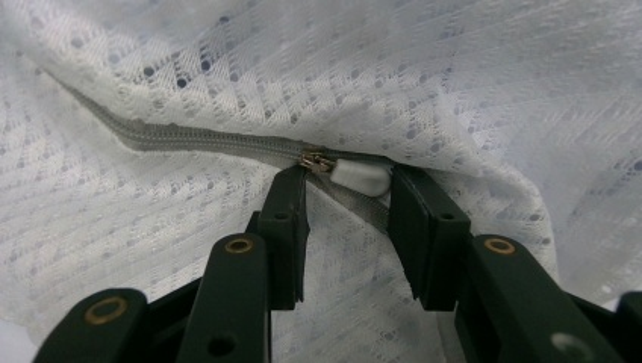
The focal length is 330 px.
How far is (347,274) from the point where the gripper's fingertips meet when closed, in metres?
0.03

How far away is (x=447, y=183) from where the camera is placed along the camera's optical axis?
10.2cm

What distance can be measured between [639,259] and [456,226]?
0.10m

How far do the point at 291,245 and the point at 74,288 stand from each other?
0.266ft

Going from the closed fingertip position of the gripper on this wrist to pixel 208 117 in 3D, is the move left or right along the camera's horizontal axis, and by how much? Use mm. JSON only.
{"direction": "left", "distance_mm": 48}

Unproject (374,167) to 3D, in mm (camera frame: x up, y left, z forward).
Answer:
(4, -17, 106)

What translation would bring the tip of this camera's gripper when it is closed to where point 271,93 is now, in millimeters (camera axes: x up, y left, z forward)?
(38, 26, 5)

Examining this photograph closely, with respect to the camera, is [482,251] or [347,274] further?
[347,274]

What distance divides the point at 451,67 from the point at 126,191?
12.4 cm

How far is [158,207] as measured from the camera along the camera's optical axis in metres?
0.11

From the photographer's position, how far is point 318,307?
129mm

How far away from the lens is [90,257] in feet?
0.36

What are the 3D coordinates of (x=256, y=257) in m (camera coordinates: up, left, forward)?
(-0.016, 0.013, 0.067)

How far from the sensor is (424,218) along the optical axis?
7.9 cm

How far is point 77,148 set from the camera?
11.2cm

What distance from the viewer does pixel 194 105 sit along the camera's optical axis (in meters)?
0.11

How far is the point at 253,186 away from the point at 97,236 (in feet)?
0.18

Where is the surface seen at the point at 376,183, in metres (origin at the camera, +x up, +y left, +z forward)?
(-0.001, -0.018, 0.105)

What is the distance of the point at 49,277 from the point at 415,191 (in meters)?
0.12

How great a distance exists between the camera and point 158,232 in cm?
11.1

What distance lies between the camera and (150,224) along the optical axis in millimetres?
112

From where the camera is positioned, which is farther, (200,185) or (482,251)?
(200,185)

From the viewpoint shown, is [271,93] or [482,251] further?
[271,93]

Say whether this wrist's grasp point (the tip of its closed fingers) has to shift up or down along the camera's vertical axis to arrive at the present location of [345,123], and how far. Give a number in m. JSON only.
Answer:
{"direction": "up", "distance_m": 0.024}
